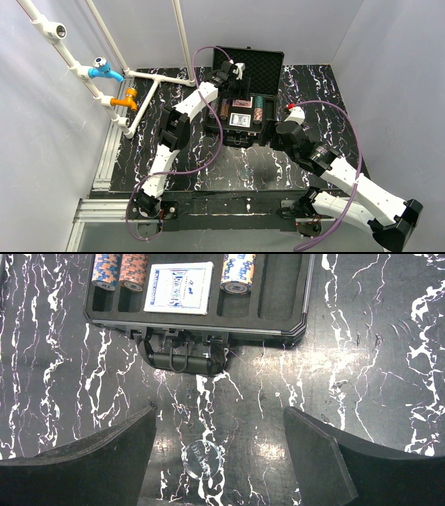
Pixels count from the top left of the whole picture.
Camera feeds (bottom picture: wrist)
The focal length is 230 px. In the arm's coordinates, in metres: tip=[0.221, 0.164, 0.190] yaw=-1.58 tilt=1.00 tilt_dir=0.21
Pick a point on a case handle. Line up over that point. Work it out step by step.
Case handle: at (180, 361)
Spot straight below the gripper: (257, 406)
Error right in the image: about -0.105 m
Error up in the image: about 0.064 m
Image right, in the arm's axes = (cos(yaw), sin(yaw)) = (cos(-1.58), sin(-1.58)) = (-0.009, -1.000)
Image up, in the arm's axes = (-sin(yaw), cos(yaw)) = (1.000, -0.009)
Move = error right * image right + error up * image up = -0.105 * (-0.009, -1.000) + 0.064 * (1.000, -0.009) = (0.065, 0.104) m
New position = tip + move = (0.221, 0.164) + (0.065, 0.104) = (0.286, 0.268) m
Length of the move = sqrt(0.065^2 + 0.104^2) = 0.123 m
Lined up before the move (within 0.02 m)? 0.123 >= 0.02, so no
